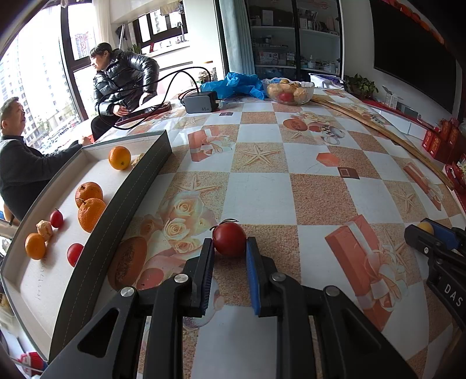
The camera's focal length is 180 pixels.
Suppose you tipped the photo onto its side so its top edge faced right. Which of the grey charger or the red tomato @ <229, 238> would sit nearer the left edge?
=> the red tomato
Suppose someone insists the red tomato @ <229, 238> is not farther from the camera than the grey charger. Are they wrong or right?
=> right
